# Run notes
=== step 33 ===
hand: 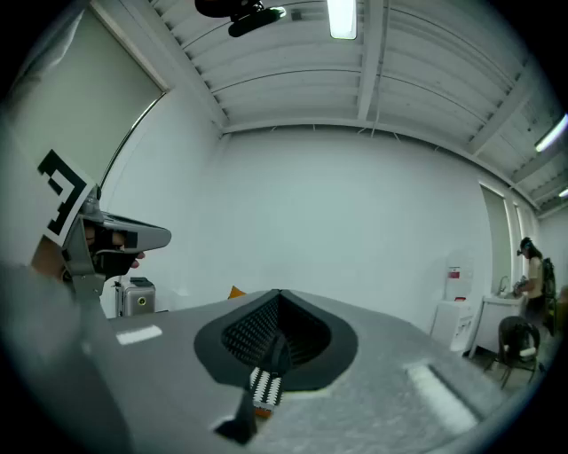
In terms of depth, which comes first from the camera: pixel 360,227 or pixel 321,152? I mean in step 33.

Pixel 360,227.

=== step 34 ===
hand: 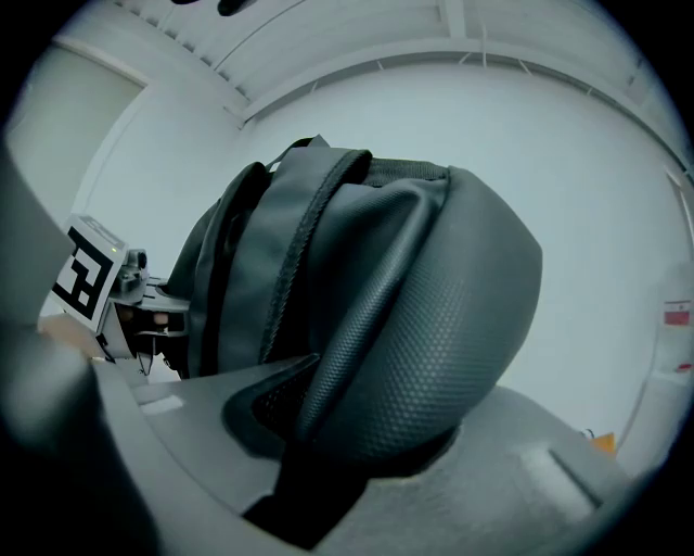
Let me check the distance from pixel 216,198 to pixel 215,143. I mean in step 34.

64 cm.

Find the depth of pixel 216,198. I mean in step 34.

100 cm.

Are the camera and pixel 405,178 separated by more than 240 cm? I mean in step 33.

No.

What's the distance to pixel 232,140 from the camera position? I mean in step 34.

110 cm.

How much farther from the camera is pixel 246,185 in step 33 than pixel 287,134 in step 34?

51 cm.

